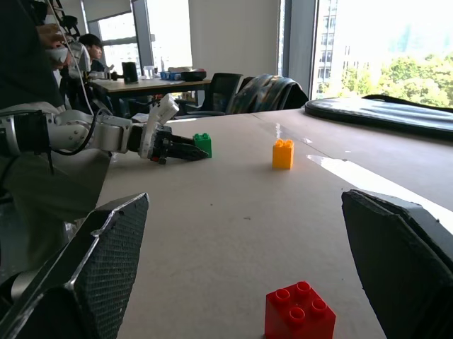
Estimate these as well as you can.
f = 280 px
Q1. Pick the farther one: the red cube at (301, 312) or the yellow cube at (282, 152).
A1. The yellow cube.

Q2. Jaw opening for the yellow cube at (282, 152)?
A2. About 3.2 centimeters.

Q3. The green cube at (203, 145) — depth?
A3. About 50.4 centimeters.

